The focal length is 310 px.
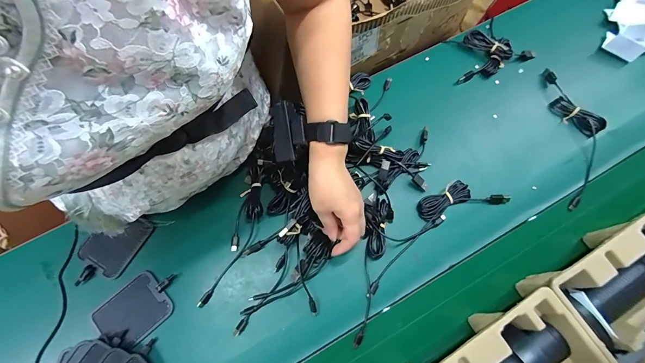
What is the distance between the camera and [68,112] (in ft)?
0.595

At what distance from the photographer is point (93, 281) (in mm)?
459

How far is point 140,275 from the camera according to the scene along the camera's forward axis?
464 mm

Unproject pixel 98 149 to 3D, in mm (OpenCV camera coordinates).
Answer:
(-144, -21, 202)

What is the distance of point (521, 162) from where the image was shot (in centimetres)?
53.1

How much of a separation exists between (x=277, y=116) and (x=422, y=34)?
1.171 ft

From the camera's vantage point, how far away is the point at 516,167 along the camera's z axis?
0.528m

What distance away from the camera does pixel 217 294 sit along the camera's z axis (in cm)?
46.3

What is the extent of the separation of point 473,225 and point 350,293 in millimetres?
222

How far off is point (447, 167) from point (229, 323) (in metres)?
0.415

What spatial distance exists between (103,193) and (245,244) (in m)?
0.205

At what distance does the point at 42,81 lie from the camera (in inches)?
6.47

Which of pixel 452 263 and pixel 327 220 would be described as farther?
pixel 452 263

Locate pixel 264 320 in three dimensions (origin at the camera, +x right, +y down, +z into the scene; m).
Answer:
(-0.084, 0.201, 0.451)

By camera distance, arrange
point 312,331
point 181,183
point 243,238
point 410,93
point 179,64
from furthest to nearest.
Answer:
1. point 410,93
2. point 243,238
3. point 312,331
4. point 181,183
5. point 179,64

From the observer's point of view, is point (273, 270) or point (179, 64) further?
point (273, 270)

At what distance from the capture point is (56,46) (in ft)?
0.513

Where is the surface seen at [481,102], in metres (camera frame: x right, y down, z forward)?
(0.291, -0.144, 0.572)

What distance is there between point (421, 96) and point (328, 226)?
0.322 m

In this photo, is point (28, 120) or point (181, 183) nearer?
point (28, 120)

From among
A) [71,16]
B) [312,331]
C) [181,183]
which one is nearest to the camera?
[71,16]

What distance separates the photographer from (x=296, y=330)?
445mm

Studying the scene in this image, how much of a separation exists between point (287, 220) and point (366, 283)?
0.153m
